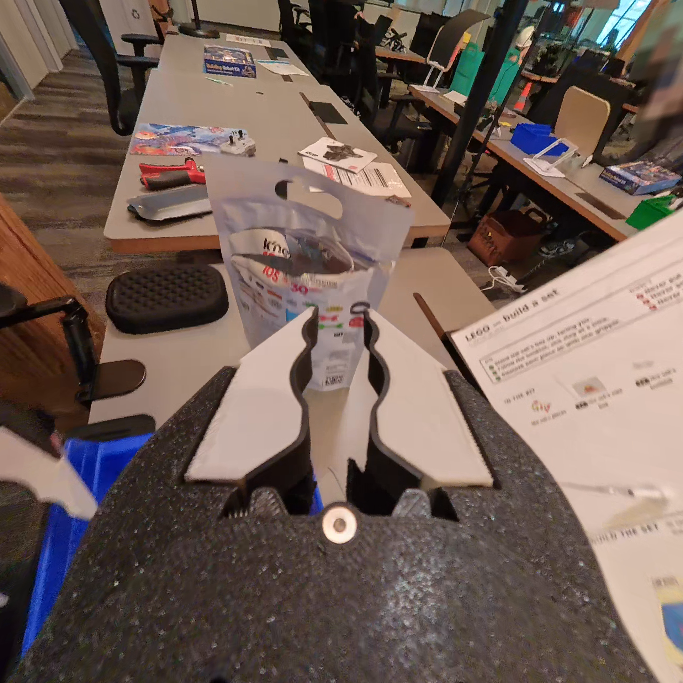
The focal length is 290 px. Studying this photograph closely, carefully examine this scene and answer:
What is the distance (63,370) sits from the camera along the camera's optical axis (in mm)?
600

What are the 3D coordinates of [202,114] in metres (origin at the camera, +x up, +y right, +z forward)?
(0.755, -0.461, 0.951)

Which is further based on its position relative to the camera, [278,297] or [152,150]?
[152,150]

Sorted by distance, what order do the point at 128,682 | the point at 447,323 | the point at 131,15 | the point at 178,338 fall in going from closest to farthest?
the point at 128,682
the point at 178,338
the point at 447,323
the point at 131,15

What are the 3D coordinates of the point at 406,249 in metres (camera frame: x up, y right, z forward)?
(0.239, 0.170, 0.744)

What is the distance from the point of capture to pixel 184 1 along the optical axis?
14.933 ft

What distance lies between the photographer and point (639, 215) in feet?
4.253

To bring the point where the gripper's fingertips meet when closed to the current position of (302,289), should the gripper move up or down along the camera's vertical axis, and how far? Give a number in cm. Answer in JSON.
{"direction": "up", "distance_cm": 4.0}

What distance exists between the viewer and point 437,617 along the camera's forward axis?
0.135ft

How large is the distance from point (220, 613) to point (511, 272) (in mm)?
2541

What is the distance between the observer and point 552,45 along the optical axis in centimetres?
384.8

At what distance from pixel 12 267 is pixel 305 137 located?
84.7 cm

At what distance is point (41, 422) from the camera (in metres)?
0.201

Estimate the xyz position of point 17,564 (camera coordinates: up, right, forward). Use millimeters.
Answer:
(-223, -324, 286)

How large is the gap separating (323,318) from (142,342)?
0.341 m

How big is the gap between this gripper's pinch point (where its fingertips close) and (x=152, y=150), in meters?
0.910

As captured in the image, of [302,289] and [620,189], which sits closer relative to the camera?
[302,289]

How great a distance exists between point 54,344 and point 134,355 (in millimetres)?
239

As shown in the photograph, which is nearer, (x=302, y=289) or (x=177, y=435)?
(x=177, y=435)

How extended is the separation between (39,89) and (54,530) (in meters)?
4.938

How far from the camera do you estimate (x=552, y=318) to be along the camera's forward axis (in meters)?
0.282

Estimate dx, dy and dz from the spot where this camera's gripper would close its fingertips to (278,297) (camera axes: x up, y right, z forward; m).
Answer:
(0.034, -0.071, 0.169)

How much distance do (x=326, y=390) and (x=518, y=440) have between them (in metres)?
0.405

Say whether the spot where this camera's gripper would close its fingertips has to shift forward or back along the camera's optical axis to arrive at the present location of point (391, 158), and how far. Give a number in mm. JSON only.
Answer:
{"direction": "forward", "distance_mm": 793}

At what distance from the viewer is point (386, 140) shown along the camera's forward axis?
232.2 cm

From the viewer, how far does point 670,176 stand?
63.21 inches

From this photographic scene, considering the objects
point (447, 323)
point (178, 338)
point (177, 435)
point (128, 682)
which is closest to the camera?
point (128, 682)
